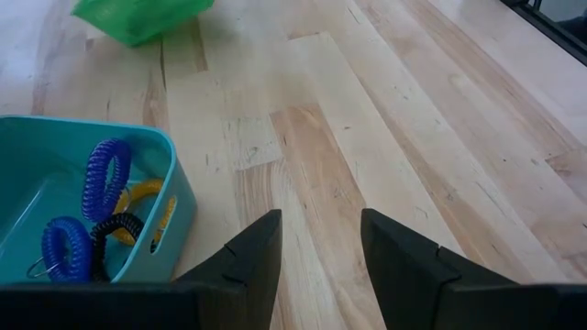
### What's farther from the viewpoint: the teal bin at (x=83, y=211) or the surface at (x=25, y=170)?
surface at (x=25, y=170)

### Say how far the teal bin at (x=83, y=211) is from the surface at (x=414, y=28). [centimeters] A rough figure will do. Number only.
32

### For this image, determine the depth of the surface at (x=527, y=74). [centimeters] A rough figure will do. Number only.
26

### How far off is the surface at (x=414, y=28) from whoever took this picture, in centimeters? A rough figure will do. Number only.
30

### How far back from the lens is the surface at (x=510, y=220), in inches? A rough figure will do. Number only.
7

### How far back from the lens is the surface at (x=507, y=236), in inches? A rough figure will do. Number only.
7

